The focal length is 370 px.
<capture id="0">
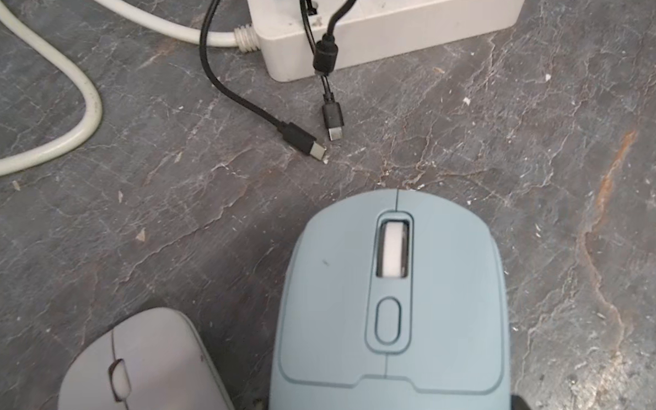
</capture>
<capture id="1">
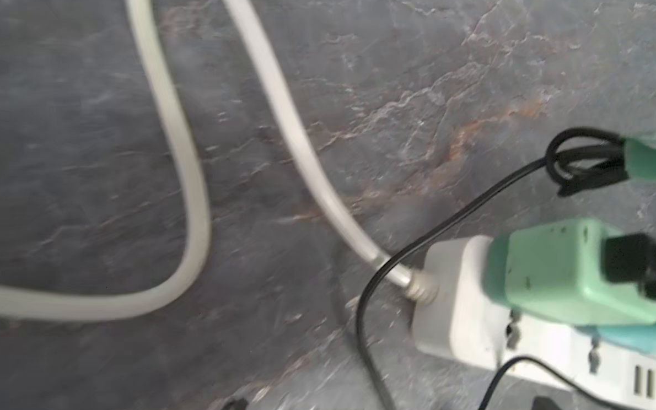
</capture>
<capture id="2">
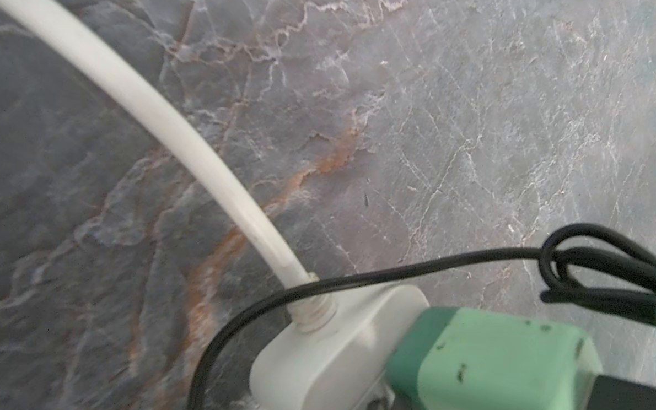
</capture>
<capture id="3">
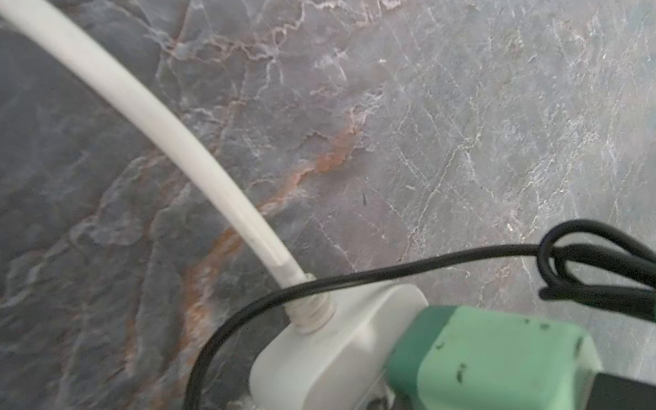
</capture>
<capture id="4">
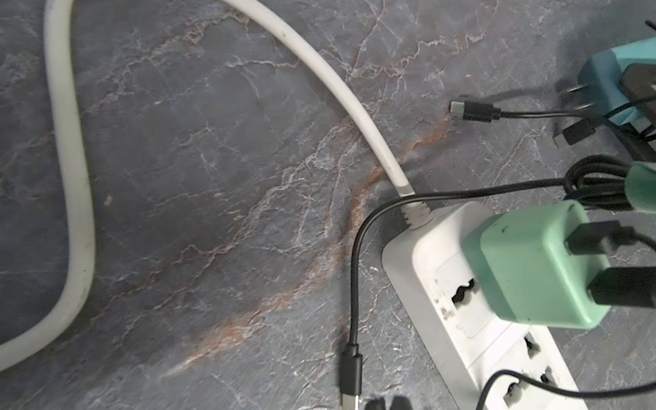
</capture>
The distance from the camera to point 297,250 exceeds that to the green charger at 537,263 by 48mm.
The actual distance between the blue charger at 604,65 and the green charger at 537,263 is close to 173mm.
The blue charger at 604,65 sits 214mm from the camera.
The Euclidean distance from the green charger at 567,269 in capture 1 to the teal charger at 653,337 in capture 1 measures 52mm.
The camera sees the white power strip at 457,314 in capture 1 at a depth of 136mm.
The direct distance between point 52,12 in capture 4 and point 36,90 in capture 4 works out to 28mm.
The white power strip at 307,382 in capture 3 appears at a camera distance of 86mm.
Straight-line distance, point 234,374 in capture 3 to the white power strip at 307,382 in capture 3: 30mm.
